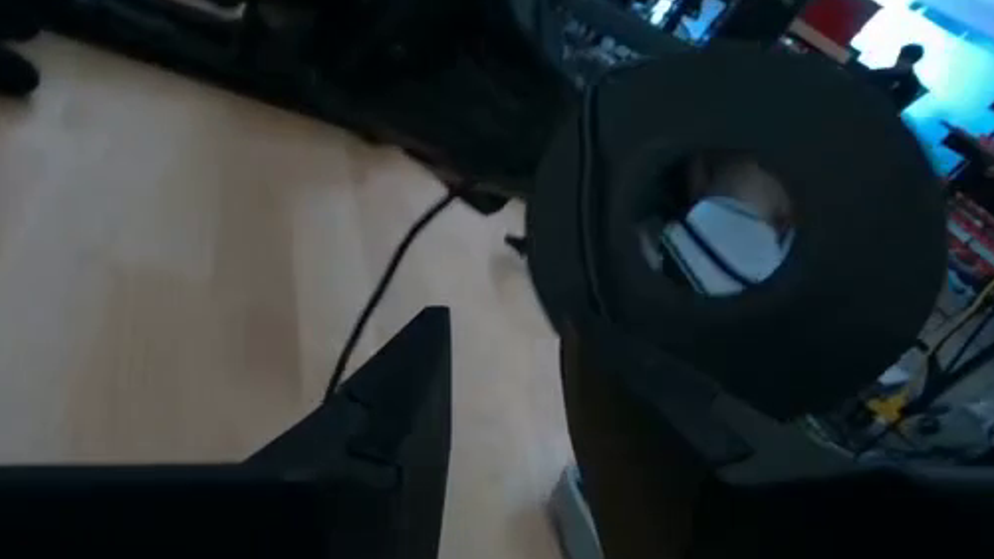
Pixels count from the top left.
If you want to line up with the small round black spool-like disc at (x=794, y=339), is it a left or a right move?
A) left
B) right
B)
